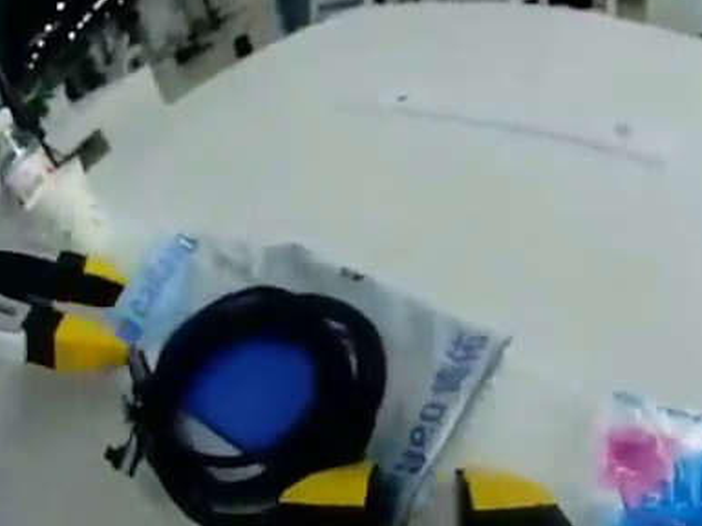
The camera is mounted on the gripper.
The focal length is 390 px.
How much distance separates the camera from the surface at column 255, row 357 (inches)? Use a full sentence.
Relative to the camera, the surface at column 255, row 357 sits at a depth of 6.4 inches.
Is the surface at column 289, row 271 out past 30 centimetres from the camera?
no
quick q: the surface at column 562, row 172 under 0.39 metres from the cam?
yes
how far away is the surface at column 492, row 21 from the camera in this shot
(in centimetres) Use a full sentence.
The surface at column 492, row 21 is at a depth of 54.2 centimetres.
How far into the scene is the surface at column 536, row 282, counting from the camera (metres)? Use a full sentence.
From where the picture was taken, the surface at column 536, row 282 is about 0.165 metres away.
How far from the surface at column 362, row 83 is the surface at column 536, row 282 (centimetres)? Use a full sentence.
Measured point to point, the surface at column 536, row 282 and the surface at column 362, row 83 are 32.4 centimetres apart.
